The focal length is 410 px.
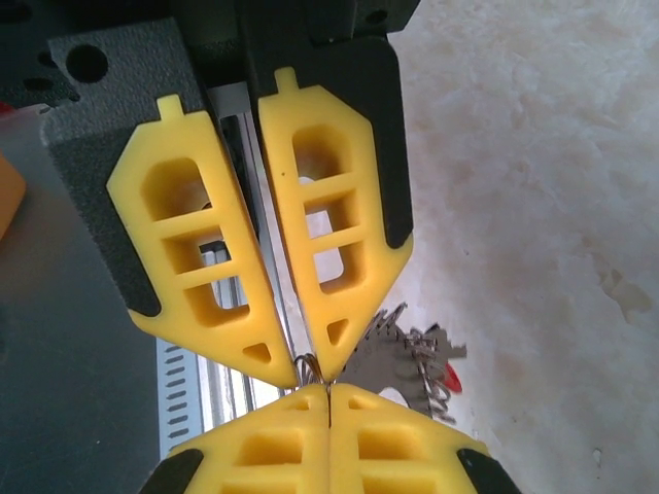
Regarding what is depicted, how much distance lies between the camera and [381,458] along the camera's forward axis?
72 mm

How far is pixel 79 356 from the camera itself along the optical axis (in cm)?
39.5

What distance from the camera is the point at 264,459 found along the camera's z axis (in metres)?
0.072

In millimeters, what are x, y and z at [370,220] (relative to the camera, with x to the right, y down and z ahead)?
(8, -6, 82)

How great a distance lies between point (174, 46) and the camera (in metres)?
0.065

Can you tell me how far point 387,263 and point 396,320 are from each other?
0.275 metres

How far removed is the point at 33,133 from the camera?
578 millimetres

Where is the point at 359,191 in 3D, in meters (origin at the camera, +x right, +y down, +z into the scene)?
(0.006, -0.012, 0.079)

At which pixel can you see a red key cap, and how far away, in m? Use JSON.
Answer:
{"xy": [450, 379], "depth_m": 0.322}

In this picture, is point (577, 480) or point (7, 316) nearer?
point (577, 480)

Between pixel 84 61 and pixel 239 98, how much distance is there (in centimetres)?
4.7

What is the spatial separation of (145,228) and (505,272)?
13.35 inches

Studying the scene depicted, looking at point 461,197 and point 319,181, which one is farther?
point 461,197

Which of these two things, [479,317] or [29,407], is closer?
[479,317]

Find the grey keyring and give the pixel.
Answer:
[396,360]

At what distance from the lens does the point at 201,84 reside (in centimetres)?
7.0

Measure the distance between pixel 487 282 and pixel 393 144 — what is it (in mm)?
305

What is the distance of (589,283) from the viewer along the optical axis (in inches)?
13.19

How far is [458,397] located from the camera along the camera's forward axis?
1.032 feet
